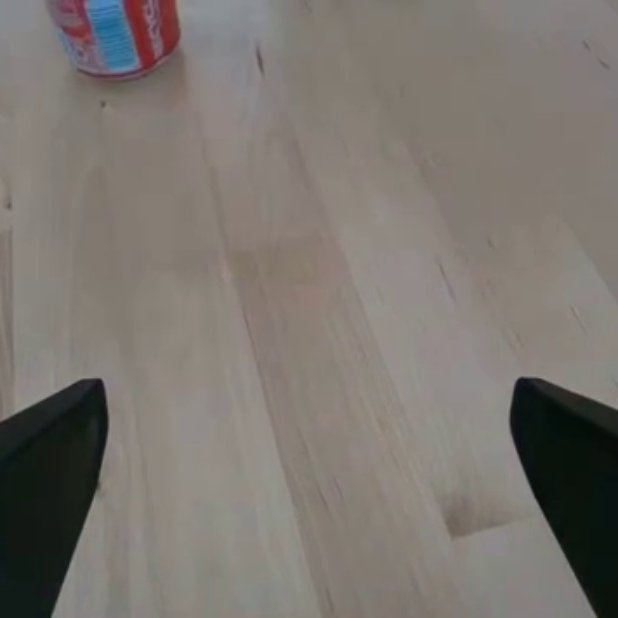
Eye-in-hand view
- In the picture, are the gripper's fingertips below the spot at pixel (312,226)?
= yes
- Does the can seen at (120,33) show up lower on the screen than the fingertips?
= no
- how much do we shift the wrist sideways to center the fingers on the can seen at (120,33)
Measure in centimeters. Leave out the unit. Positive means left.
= 8
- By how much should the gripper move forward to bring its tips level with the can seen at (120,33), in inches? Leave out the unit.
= 9
